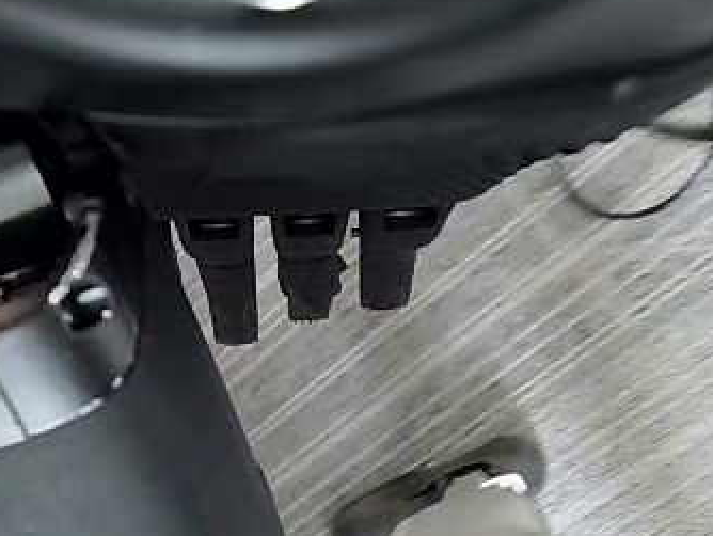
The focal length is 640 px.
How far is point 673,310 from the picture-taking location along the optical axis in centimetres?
56.6

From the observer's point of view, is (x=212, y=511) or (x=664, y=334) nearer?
(x=212, y=511)

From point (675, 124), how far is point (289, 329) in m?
0.341

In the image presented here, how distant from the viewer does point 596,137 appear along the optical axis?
7.0 cm

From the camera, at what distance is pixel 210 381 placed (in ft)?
0.261

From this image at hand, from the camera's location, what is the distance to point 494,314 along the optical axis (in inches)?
22.63

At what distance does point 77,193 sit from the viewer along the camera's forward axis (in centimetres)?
6.2

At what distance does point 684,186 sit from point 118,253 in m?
0.583

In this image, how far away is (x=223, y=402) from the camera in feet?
0.269

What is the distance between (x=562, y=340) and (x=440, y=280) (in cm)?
10.8

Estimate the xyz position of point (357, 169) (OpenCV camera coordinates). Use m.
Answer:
(0.000, -0.010, 0.072)

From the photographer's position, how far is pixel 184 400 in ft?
0.238

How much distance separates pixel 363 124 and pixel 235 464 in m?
0.045

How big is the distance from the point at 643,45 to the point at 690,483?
57.5 cm

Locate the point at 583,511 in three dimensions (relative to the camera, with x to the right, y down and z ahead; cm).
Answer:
(18.4, 20.1, 54.8)

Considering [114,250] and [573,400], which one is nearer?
[114,250]

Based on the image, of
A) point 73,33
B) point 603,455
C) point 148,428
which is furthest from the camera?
point 603,455

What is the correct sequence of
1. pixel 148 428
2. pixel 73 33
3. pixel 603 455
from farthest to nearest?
pixel 603 455 → pixel 148 428 → pixel 73 33

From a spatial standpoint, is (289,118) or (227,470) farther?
(227,470)

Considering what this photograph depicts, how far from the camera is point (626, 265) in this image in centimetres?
57.3

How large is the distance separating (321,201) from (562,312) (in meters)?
0.523

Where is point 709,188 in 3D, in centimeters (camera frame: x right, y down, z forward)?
(26.3, -5.4, 57.6)

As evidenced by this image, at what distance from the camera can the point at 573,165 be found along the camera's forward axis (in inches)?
23.17
